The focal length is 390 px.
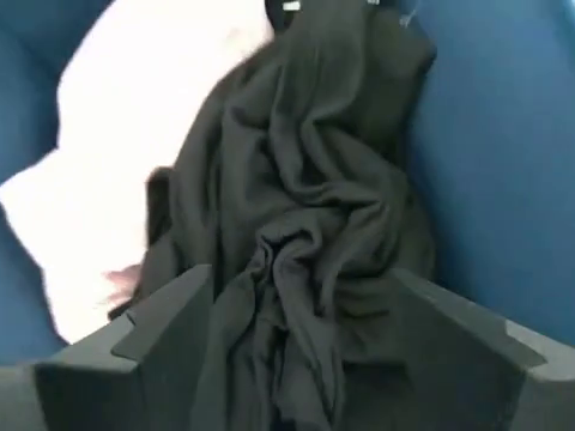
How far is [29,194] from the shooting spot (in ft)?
0.738

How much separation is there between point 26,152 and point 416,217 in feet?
0.834

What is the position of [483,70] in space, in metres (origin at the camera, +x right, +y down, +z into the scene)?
(0.083, -0.062, 0.169)

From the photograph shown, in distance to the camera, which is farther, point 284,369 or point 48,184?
point 48,184

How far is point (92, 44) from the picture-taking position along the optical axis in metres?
0.241

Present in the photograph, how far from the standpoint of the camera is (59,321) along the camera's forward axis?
219mm

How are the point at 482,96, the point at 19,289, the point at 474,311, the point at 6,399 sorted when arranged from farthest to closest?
1. the point at 19,289
2. the point at 482,96
3. the point at 474,311
4. the point at 6,399

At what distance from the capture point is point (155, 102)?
23.5 cm

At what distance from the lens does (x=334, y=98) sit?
0.208 meters

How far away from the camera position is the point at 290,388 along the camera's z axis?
0.175 m

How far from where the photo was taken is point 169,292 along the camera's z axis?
3.33 inches

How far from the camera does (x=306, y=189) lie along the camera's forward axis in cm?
20.5

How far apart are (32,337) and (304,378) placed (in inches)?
5.87

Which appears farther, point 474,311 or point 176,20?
point 176,20

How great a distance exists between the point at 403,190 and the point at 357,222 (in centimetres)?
3.4

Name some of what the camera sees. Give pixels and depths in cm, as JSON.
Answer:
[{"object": "black sweatshirt", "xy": [300, 180], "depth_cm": 20.9}]

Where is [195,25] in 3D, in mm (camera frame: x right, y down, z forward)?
(-57, -118, 239)

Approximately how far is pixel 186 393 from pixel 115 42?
23.3 centimetres
